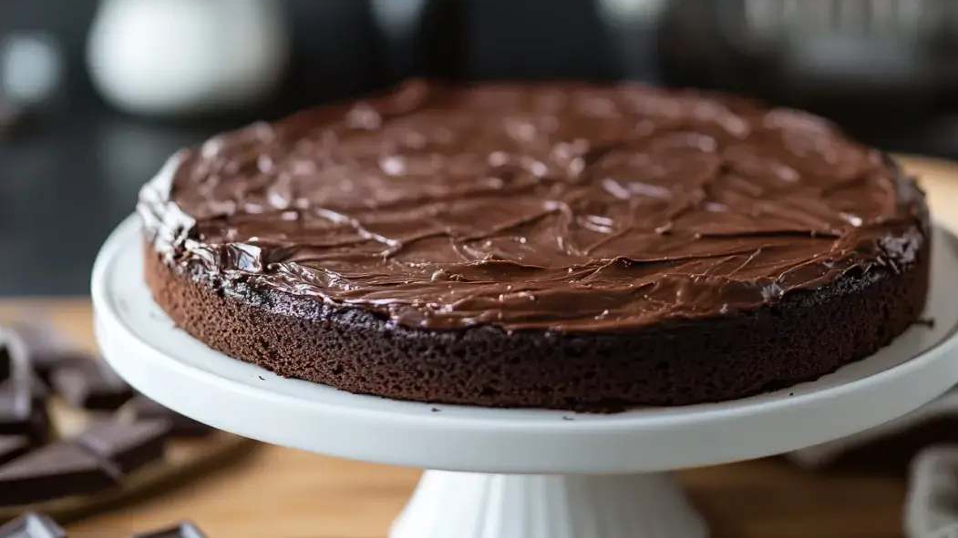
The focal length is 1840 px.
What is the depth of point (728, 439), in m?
0.51
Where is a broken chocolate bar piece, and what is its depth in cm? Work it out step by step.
Pixel: (126, 441)
Edge pixels: (77, 441), (166, 441)
Size in the image = 166 - 77 = 89 px
True size: about 3.2 cm
Depth = focal length * true size / size in the image = 1840 * 3.2 / 89 = 66.2 cm
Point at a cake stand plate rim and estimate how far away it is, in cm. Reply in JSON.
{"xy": [531, 432], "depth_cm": 49.8}
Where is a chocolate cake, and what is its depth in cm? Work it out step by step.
Pixel: (537, 245)
Edge pixels: (149, 239), (925, 250)
Size in the image = sqrt((925 - 149)^2 + (250 - 239)^2) = 776 px
True size: about 23.7 cm
Depth = focal length * true size / size in the image = 1840 * 23.7 / 776 = 56.2 cm
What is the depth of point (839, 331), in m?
0.54
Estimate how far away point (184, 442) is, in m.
0.68
